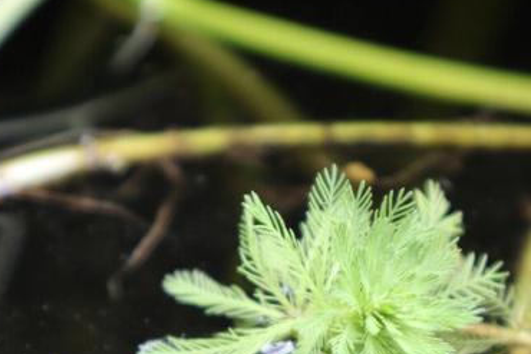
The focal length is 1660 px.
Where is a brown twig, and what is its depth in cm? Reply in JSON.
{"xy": [154, 230], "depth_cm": 40.5}
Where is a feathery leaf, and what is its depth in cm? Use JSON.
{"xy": [217, 297], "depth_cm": 33.9}
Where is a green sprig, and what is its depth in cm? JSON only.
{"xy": [337, 314], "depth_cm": 31.5}
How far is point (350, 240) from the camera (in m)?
0.313
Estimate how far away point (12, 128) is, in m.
0.453
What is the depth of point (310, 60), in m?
0.487
